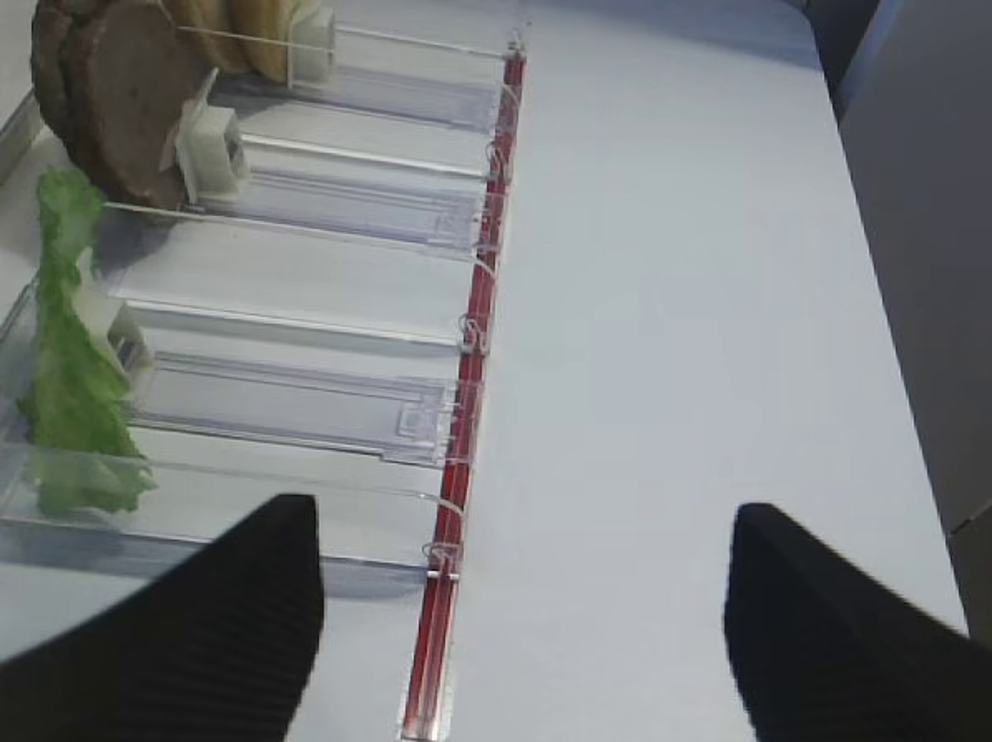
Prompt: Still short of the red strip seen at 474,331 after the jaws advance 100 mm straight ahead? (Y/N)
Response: Y.

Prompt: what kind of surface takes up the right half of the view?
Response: it's a plain, smooth white surface.

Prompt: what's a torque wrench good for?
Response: it lets you tighten a bolt to a specific torque so it's not too loose or too tight.

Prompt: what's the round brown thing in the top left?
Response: looks like a burger patty

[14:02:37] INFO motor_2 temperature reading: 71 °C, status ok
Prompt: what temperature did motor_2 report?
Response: 71 °C

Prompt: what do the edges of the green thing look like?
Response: ruffled and uneven

